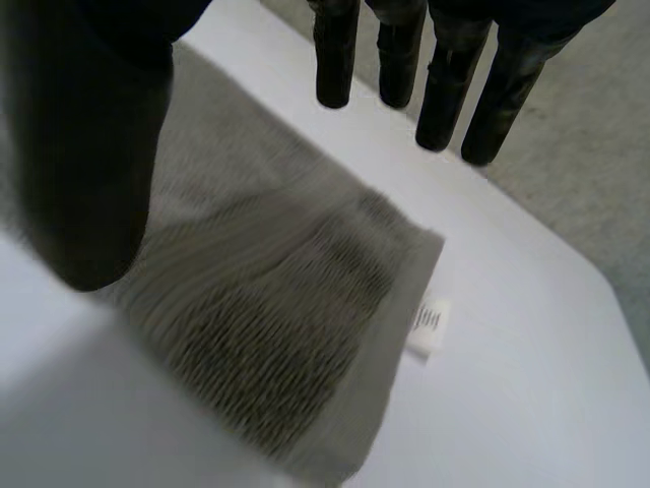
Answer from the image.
What distance is the point at column 648, row 287 from the camera at in metres? Round it.
Answer:
0.54 meters.
How far is the point at column 628, row 26 from me, looking through this camera in metres? Round it.
Answer:
Approximately 0.48 meters.
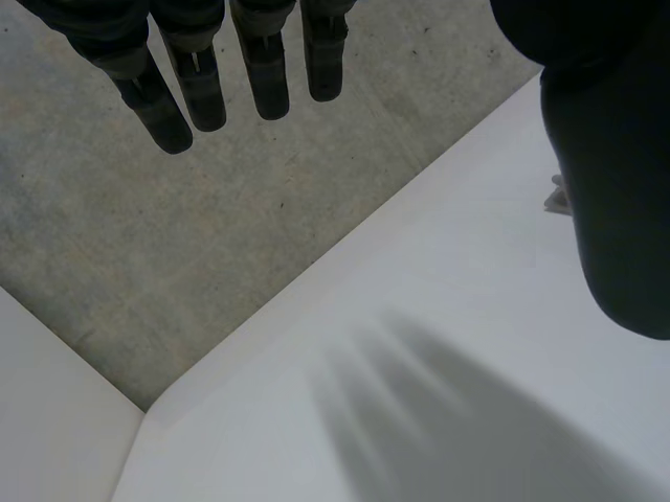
What distance is the grey wall seen at column 158, row 241 from the camera at in metres? Round it.
Answer:
0.58 meters.
How far is the point at column 522, row 88 from me, looking through this camera in metres? Round it.
Answer:
Approximately 0.66 meters.
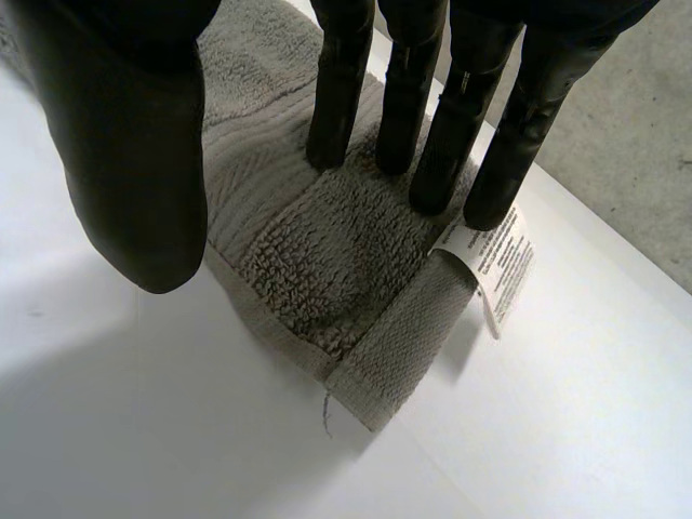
What distance is the point at column 570, row 158 from the camera at in metres? Round it.
Answer:
0.56 meters.
How far is the point at column 673, row 91 from me, looking through this camera in metres? Round it.
Answer:
Approximately 0.49 meters.
